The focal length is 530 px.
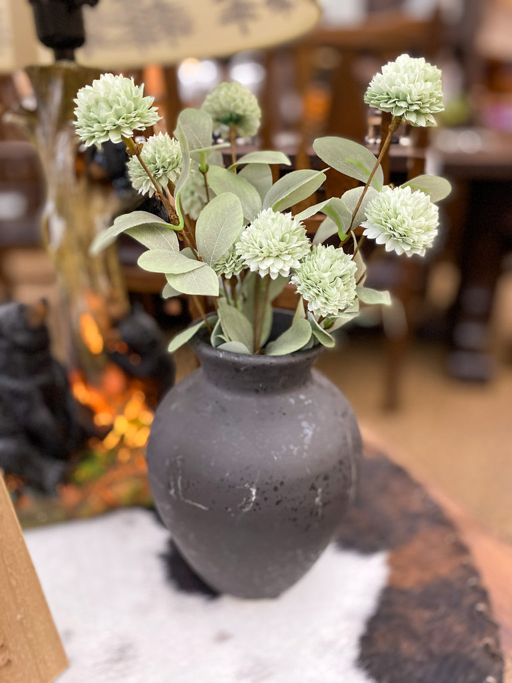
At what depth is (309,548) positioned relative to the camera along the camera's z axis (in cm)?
55

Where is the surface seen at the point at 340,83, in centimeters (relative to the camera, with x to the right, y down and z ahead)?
(26, -80, 166)

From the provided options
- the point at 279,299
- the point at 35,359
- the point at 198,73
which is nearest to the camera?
the point at 279,299

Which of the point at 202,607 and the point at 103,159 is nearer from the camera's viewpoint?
the point at 202,607

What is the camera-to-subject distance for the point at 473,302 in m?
1.90

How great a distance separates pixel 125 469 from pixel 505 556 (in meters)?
0.55

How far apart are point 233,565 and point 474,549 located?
1.23 ft

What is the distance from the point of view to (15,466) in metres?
0.76

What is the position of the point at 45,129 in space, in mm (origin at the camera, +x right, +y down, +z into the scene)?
(-306, -308, 779)

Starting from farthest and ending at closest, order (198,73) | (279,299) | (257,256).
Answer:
(198,73)
(279,299)
(257,256)

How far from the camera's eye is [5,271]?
74.6 inches

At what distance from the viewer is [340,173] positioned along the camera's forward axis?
0.51m

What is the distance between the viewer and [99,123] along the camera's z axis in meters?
0.37

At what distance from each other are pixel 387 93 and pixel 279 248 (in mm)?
137

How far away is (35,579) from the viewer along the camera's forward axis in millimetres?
513

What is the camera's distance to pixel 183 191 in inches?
21.0

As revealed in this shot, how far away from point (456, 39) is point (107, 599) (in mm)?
3599

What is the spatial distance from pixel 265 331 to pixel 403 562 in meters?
0.35

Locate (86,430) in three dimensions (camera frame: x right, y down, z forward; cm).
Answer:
(-28, 15, 89)

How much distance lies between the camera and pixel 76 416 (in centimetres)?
87

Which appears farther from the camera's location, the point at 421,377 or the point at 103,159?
the point at 421,377

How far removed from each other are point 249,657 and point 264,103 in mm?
1576

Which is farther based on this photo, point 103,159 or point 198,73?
point 198,73
